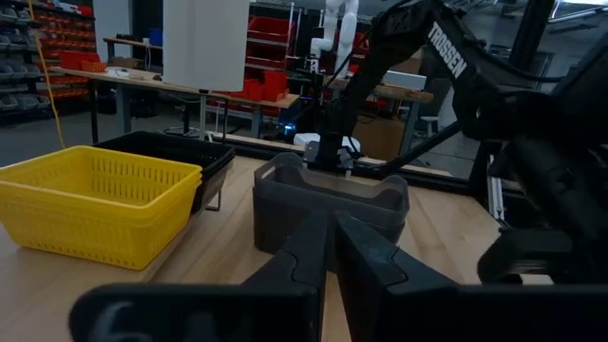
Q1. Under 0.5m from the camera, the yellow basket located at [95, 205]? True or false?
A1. True.

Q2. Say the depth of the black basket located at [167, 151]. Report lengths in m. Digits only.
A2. 0.464

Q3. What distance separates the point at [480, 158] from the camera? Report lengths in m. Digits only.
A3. 0.730

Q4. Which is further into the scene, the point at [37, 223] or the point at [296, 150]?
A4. point at [296, 150]

